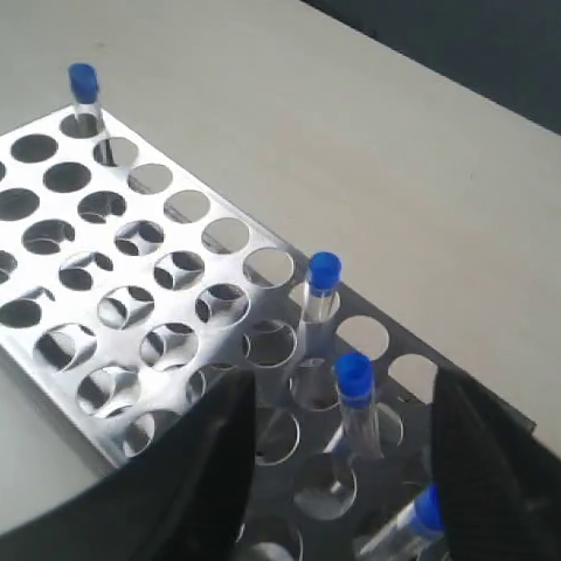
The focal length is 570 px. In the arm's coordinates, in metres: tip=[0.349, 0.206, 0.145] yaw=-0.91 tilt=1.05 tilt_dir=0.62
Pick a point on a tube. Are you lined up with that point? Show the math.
Tube: at (353, 376)
Spot straight below the gripper: (324, 523)
Gap right in the picture: about 0.006 m
Gap up in the picture: about 0.034 m
Picture right, in the arm's axes = (cos(yaw), sin(yaw)) = (cos(-0.91), sin(-0.91)) = (0.614, -0.790)
Picture up, in the arm's axes = (-sin(yaw), cos(yaw)) = (0.790, 0.614)
Move = gap right * picture right + gap up * picture up = 0.006 * (0.614, -0.790) + 0.034 * (0.790, 0.614) = (0.031, 0.016) m
New position = tip + move = (0.349, 0.206) + (0.031, 0.016) = (0.380, 0.222) m
Distance to move = sqrt(0.031^2 + 0.016^2) = 0.035 m
Lined up (within 0.02 m)? 0.035 >= 0.02, so no
